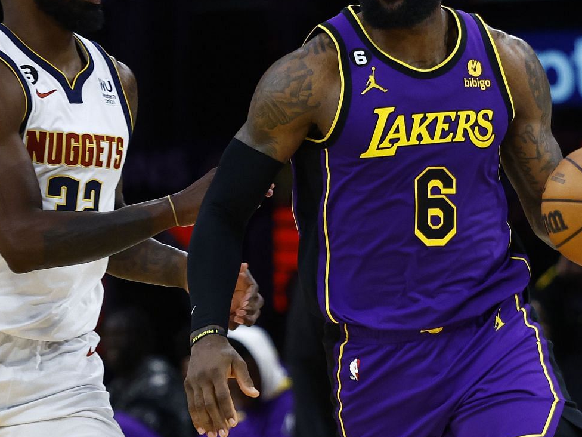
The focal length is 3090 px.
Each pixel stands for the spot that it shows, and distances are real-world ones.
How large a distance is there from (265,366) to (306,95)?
9.20 metres

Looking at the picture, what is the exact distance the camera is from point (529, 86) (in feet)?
29.0

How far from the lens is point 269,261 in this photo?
2138 cm

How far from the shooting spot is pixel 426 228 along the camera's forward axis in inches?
334

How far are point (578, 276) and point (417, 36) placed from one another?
9086 mm

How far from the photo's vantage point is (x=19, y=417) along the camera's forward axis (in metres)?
8.57

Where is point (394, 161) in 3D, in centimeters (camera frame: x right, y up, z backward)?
(28, 16, -848)

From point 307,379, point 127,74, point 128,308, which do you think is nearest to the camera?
point 127,74

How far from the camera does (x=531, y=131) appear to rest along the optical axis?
887cm

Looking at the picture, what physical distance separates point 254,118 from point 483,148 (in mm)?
644

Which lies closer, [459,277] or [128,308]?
[459,277]

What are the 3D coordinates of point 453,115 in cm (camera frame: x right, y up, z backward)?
(45, 28, -852)

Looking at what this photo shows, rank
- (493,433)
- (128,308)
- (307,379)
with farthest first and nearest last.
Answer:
(128,308), (307,379), (493,433)

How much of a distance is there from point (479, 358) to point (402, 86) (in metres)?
0.78

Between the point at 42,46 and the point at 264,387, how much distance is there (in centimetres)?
867

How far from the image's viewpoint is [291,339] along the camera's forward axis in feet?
46.6

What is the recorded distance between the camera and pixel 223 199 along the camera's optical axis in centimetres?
849

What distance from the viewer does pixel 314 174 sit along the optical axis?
8.75m

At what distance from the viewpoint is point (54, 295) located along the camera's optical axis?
884 centimetres

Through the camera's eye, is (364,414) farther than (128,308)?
No

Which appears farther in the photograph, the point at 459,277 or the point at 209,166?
the point at 209,166

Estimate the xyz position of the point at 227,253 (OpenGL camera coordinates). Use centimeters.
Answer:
(-17, -9, -840)

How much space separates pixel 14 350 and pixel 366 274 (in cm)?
101
